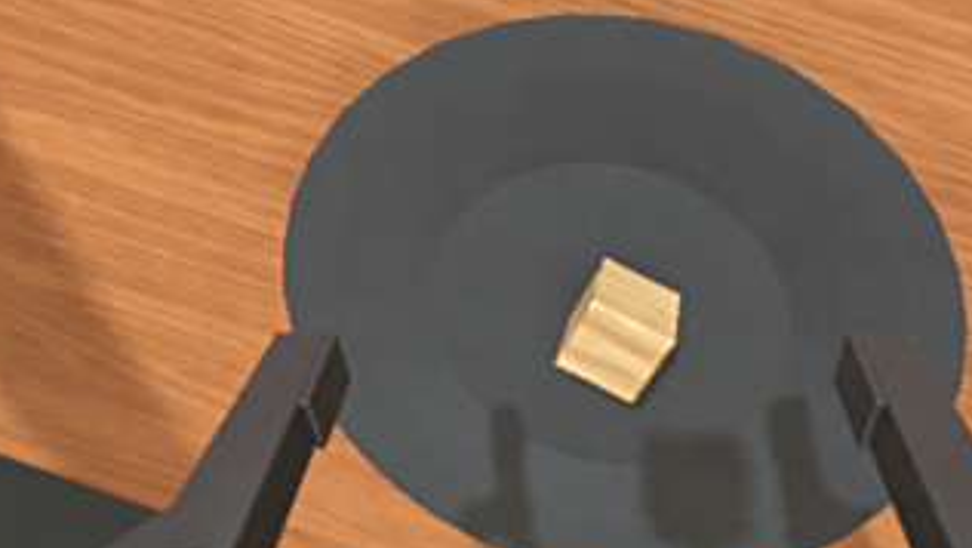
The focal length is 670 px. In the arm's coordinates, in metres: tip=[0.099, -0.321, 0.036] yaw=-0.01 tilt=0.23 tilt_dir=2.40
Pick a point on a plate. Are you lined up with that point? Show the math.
Plate: pixel (653, 186)
Where the gripper would land: (644, 162)
Offset right in the image: about 0.003 m
Offset up in the image: about -0.008 m
Image right, in the arm's axes = (cos(yaw), sin(yaw)) = (cos(-0.01), sin(-0.01)) = (1.000, -0.010)
Image up, in the arm's axes = (-sin(yaw), cos(yaw)) = (0.010, 1.000)
Move = offset right * image right + offset up * image up = 0.003 * (1.000, -0.010) + (-0.008) * (0.010, 1.000) = (0.003, -0.008) m
Goal = tip + move = (0.099, -0.321) + (0.003, -0.008) = (0.102, -0.329) m
Distance to move = sqrt(0.003^2 + (-0.008)^2) = 0.009 m
Lined up (within 0.02 m)? 0.009 < 0.02, so yes
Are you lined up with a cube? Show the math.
Cube: pixel (619, 330)
Where the gripper would land: (644, 162)
Offset right in the image: about -0.003 m
Offset up in the image: about -0.042 m
Image right, in the arm's axes = (cos(yaw), sin(yaw)) = (cos(-0.01), sin(-0.01)) = (1.000, -0.010)
Image up, in the arm's axes = (-sin(yaw), cos(yaw)) = (0.010, 1.000)
Move = offset right * image right + offset up * image up = -0.003 * (1.000, -0.010) + (-0.042) * (0.010, 1.000) = (-0.003, -0.042) m
Goal = tip + move = (0.099, -0.321) + (-0.003, -0.042) = (0.096, -0.363) m
Distance to move = sqrt((-0.003)^2 + (-0.042)^2) = 0.042 m
Lined up (within 0.02 m)? 0.042 >= 0.02, so no
